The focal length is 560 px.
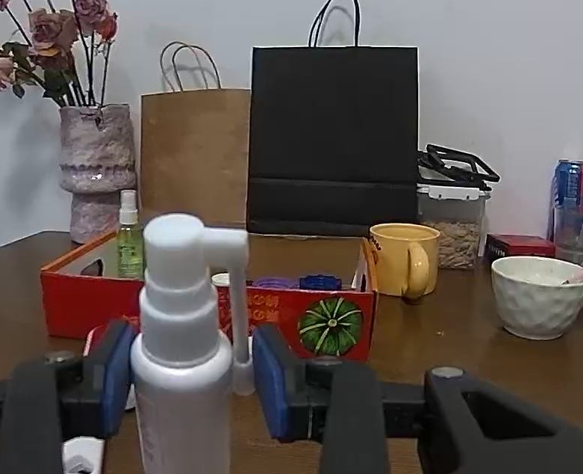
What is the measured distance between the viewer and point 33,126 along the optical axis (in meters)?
1.02

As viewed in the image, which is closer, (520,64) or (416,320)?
(416,320)

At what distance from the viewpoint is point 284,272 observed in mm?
729

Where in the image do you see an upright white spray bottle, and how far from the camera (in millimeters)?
(182, 359), 119 millimeters

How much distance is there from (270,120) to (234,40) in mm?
193

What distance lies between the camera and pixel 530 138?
0.87 m

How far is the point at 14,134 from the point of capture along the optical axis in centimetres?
102.9

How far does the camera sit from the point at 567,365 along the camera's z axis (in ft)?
1.65

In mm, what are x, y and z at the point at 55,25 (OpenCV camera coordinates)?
(-350, -322, 745)

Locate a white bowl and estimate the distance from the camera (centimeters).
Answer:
[540,296], 53.6 centimeters

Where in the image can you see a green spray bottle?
(130,244)

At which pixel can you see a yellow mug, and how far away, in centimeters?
(406, 262), 69.3 centimeters

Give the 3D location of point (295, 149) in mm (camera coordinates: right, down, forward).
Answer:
(7, -130, 830)

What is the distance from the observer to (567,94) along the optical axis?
84.0cm

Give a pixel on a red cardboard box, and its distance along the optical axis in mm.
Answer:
(335,318), 503 mm

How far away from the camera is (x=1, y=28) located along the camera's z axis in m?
0.97

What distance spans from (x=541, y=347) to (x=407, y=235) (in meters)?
0.28

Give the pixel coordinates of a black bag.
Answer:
(335, 135)

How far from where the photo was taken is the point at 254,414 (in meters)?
0.42

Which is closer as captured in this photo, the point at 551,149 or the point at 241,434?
the point at 241,434

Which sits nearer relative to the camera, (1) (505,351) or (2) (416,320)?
(1) (505,351)

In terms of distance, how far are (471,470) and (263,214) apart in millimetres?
797

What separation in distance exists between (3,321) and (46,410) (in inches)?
22.39
